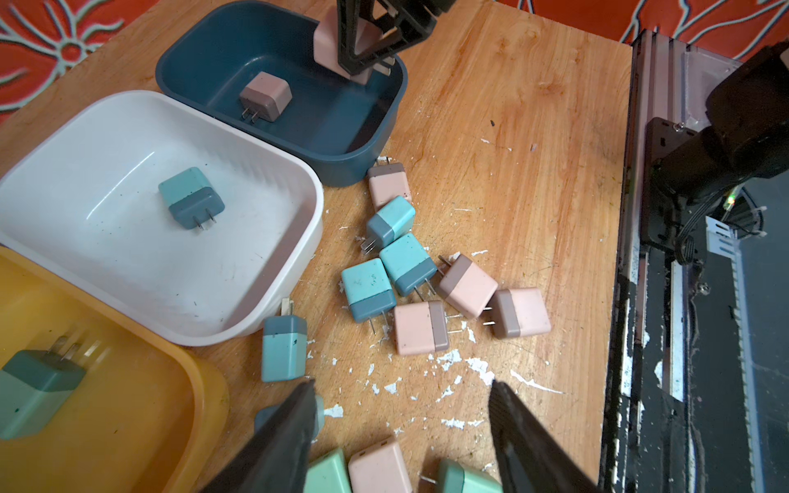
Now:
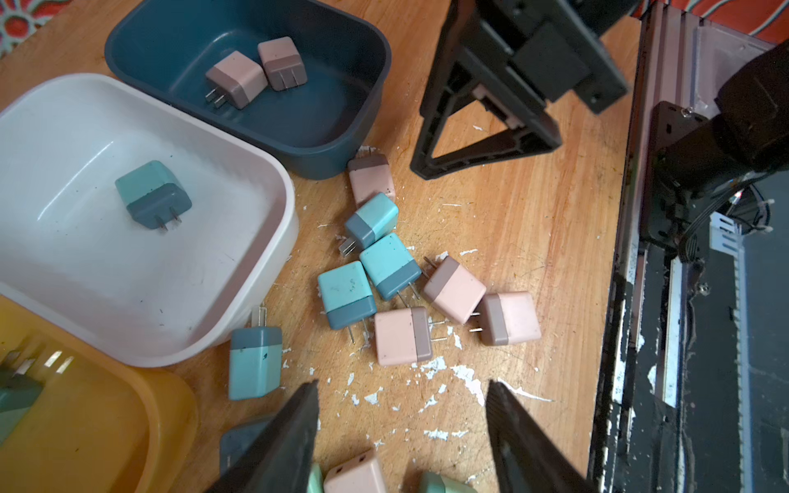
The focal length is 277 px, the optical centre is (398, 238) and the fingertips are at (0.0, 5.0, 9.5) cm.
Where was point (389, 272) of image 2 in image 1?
[407, 269]
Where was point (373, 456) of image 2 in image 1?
[395, 441]
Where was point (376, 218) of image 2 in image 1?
[395, 219]
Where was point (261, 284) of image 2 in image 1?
[291, 277]
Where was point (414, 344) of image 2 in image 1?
[432, 334]
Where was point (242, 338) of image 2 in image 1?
[274, 325]
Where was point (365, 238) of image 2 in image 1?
[385, 236]
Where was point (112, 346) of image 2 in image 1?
[158, 330]
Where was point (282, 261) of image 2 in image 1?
[307, 258]
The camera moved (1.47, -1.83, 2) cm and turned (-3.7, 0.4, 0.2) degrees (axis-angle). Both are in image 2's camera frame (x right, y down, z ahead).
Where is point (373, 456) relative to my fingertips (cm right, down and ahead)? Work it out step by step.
Match in image 1: (395, 441)
Lens distortion: small
Corrected for the turn = (395, 441) rotated by (3.7, -0.4, -0.2) degrees = (394, 415)
Disparity in y = 415 - 456 = -41 px
Pixels from centre = 415 - 238 = 177 px
Depth = (focal length · move down - pixels from centre · move ahead) / disparity = (277 · (-1.83) - 177 · 2) / (-41) = (-506.91 - 354) / (-41) = -860.91 / (-41) = 21.0 cm
Right of the camera ≈ -1.9 cm
Down from the camera ≈ 15.5 cm
From the fingertips = (right, down, depth) - fingertips = (-1.9, 15.5, 21.0) - (0.0, 5.0, 9.5) = (-1.9, 10.5, 11.5) cm
Between the fingers? no
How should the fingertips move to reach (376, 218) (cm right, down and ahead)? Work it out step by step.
Match in image 1: (395, 219)
Lens distortion: small
Corrected for the turn = (395, 219) rotated by (3.7, -0.4, -0.2) degrees = (393, 201)
Disparity in x = 393 - 376 = 17 px
Pixels from centre = 393 - 398 = -5 px
Depth = (focal length · move right - pixels from centre · move ahead) / disparity = (277 · 1.47 - (-5) · 2) / 17 = (407.19 - (-10)) / 17 = 417.19 / 17 = 24.5 cm
Right of the camera ≈ -2.0 cm
Down from the camera ≈ -1.6 cm
From the fingertips = (right, down, depth) - fingertips = (-2.0, -1.6, 24.5) - (0.0, 5.0, 9.5) = (-2.0, -6.6, 15.0) cm
Between the fingers? no
